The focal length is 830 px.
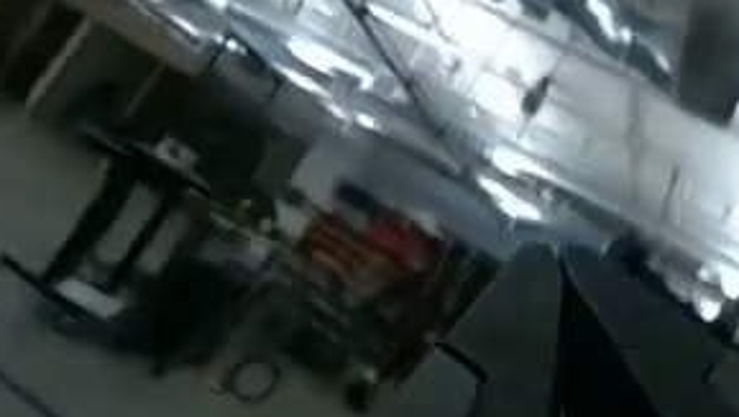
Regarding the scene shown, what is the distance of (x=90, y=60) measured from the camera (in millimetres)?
4497

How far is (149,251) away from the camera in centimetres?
401.6

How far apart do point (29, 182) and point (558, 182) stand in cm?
270.9

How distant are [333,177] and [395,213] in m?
0.371

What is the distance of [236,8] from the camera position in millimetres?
4554

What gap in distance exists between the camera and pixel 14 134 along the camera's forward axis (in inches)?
173.47

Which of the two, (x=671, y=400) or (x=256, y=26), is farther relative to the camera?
(x=256, y=26)

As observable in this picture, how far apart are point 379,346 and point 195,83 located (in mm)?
1674

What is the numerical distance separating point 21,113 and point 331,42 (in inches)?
63.03

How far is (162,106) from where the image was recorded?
4441mm

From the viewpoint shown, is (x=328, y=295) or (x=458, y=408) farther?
(x=328, y=295)

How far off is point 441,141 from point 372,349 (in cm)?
114.8

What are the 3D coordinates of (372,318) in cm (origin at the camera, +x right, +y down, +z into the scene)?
(2.8, 54.4, 425.8)

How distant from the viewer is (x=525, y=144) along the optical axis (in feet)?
14.605

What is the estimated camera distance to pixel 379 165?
443.5cm

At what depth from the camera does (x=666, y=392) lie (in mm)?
66

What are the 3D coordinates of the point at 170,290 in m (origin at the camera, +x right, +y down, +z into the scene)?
(-0.894, 0.364, 3.994)

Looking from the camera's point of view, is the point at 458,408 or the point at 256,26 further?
the point at 256,26

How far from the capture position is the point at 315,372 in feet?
13.738

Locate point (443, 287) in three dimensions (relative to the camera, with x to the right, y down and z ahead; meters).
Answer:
(0.394, 0.403, 4.311)
